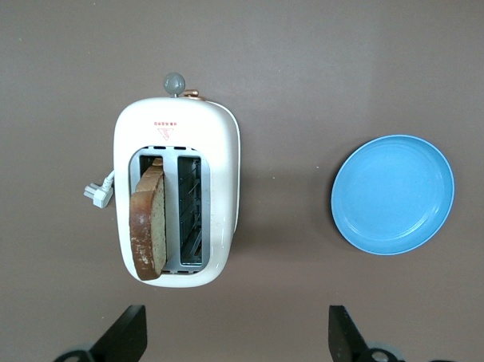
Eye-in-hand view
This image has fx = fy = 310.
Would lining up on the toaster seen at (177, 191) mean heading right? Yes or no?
no
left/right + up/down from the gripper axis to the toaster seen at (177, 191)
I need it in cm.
Shift 8.0 cm left and 4.9 cm up.
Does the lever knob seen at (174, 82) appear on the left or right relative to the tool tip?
For the lever knob seen at (174, 82), it's left.
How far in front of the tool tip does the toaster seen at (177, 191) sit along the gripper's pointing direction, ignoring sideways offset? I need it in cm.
That'd be 18.7 cm.
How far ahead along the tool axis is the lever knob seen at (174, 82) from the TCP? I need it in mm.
187 mm along the approach axis.
